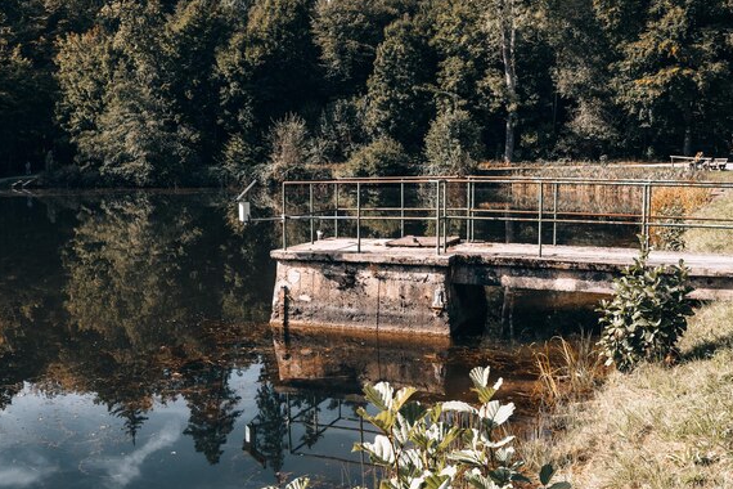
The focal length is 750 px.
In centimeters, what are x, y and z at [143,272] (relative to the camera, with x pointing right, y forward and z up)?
(-644, 2147, -80)

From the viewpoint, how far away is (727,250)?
48.2 feet

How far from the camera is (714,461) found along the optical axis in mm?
5695

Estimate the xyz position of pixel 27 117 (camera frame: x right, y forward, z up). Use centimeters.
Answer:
(-2763, 6055, 1033)

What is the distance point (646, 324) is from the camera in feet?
30.0

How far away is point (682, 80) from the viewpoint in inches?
1723

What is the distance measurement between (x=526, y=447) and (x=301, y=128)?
45.0 meters

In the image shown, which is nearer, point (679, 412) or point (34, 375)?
point (679, 412)

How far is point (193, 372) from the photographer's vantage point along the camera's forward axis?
12.1 meters

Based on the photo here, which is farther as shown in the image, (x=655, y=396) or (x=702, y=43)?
(x=702, y=43)

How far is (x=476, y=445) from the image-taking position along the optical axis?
13.7ft

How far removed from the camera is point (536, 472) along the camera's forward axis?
7.24m

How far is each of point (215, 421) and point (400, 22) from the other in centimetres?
4833

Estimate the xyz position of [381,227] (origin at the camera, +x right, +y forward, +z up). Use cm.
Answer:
(60, 3051, 71)

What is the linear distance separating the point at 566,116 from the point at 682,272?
45.4m

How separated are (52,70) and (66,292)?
53.0 meters

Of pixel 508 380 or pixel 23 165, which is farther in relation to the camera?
pixel 23 165

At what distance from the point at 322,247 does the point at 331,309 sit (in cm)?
138

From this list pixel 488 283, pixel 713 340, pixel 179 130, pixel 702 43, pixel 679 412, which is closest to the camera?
pixel 679 412

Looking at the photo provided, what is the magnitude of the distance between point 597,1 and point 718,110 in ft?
32.3

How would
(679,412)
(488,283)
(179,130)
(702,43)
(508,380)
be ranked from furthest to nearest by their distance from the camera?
(179,130)
(702,43)
(488,283)
(508,380)
(679,412)

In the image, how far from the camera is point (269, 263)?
22.5m

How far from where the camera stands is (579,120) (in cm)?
4808
